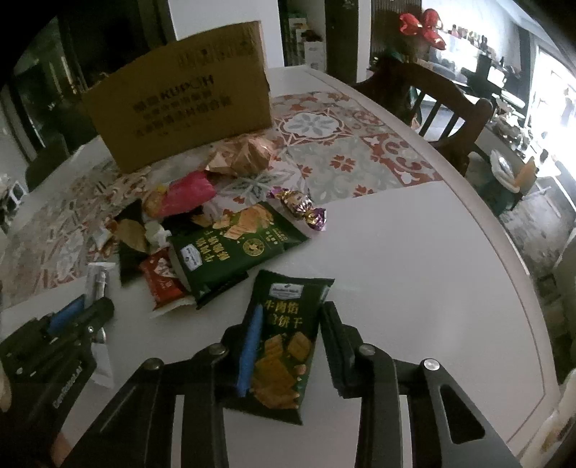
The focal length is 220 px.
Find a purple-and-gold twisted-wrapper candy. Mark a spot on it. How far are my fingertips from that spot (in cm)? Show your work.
Where the fingertips would meet: at (293, 309), depth ≈ 12.9 cm
Purple-and-gold twisted-wrapper candy: at (298, 203), depth ≈ 16.0 cm
Forward = object depth - fingertip depth = 16.0 - 12.9 = 3.1 cm
Right of the fingertips ≈ 0.4 cm
Down from the fingertips ≈ -6.8 cm
Total distance = sqrt(forward^2 + right^2 + down^2) = sqrt(3.1^2 + 0.4^2 + (-6.8)^2) = 7.5 cm
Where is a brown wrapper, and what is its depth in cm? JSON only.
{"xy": [241, 156], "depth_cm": 18.8}
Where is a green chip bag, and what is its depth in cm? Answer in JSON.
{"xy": [208, 257], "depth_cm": 13.6}
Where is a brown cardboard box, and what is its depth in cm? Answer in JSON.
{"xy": [198, 90], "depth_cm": 18.9}
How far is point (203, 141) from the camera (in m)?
0.252
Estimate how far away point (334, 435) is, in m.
0.093
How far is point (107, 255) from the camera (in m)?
0.173
